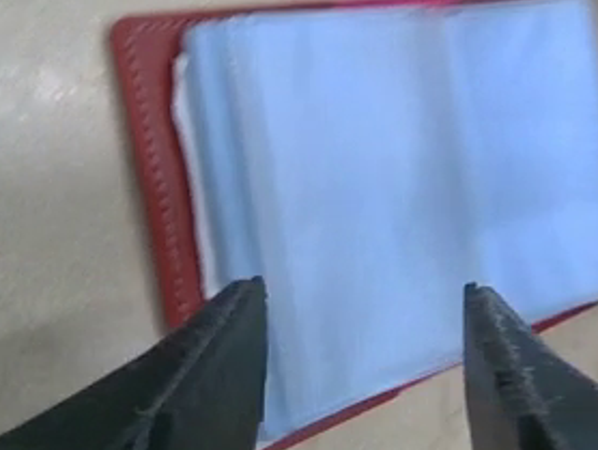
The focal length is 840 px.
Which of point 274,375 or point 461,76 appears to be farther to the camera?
point 461,76

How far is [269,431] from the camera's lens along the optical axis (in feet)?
0.64

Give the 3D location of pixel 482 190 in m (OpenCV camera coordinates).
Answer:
(0.051, -0.010, 0.228)

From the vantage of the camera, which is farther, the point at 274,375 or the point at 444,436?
the point at 444,436

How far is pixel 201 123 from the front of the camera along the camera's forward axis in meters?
0.19

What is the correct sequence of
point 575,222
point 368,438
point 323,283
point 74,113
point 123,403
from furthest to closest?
point 575,222 → point 368,438 → point 323,283 → point 74,113 → point 123,403

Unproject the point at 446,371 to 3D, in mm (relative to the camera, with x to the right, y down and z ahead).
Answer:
(42, 41, 237)

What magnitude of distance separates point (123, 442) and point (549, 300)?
0.18 metres

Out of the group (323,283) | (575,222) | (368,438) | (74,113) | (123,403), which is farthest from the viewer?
(575,222)

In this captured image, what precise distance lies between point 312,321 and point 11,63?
85 millimetres

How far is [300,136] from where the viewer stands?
19.6 centimetres

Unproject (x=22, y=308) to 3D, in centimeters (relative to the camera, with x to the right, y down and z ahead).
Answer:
(-5.4, 1.6, 17.4)

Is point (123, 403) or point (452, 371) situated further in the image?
point (452, 371)

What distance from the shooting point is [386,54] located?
210 mm

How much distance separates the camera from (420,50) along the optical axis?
21.7cm

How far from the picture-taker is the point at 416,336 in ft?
0.71

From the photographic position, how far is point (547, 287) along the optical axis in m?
0.24

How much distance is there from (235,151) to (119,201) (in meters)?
0.03

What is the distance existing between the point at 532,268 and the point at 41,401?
134mm

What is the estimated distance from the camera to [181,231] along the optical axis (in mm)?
190

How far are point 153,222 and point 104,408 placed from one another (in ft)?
0.32

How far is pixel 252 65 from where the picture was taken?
189 millimetres

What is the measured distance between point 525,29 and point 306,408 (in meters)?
0.12
